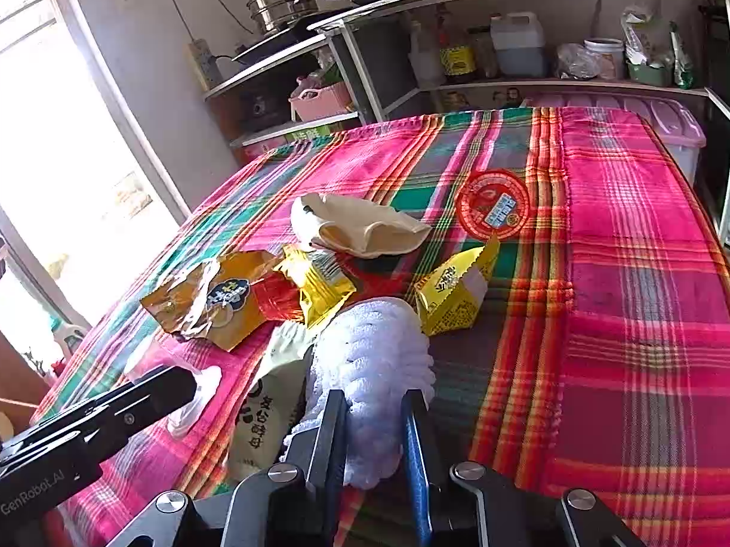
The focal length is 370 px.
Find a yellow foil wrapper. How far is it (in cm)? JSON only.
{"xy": [447, 304], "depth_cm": 16.0}
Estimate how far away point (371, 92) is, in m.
0.930
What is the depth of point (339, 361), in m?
0.122
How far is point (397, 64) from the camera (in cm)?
101.7
